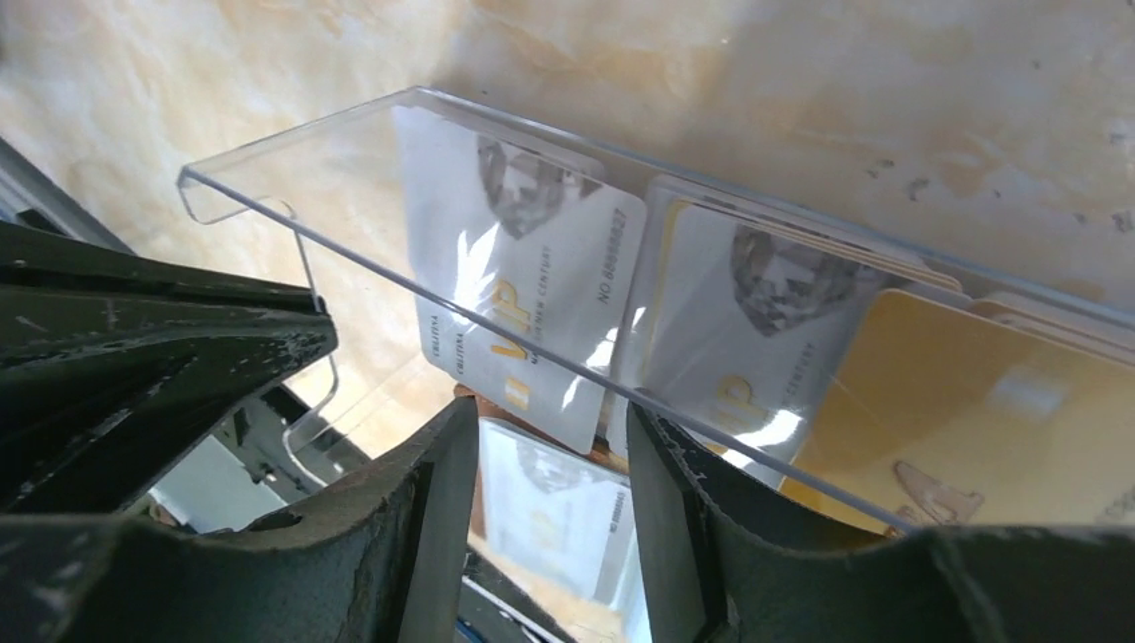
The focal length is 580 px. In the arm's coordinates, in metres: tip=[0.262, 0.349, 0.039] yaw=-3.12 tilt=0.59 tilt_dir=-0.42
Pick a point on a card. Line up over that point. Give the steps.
Card: at (971, 425)
Spot straight below the gripper: (575, 379)
Error right in the picture: about 0.084 m
Error up in the picture: about 0.031 m, ignoring height (the point only appears below the landing spot because of the viewpoint)
Picture right, in the arm's axes = (cos(yaw), sin(yaw)) = (cos(-3.12), sin(-3.12)) = (-1.000, -0.022)
Picture up, in the arm's axes = (-sin(yaw), cos(yaw)) = (0.022, -1.000)
Move = error right * picture right + error up * picture up = 0.084 * (-1.000, -0.022) + 0.031 * (0.022, -1.000) = (-0.083, -0.033) m
Target = tip + move = (0.262, 0.349) + (-0.083, -0.033) = (0.179, 0.316) m
Length of the move = sqrt((-0.083)^2 + (-0.033)^2) = 0.089 m
Lined up to begin with (within 0.02 m)? 0.089 >= 0.02, so no
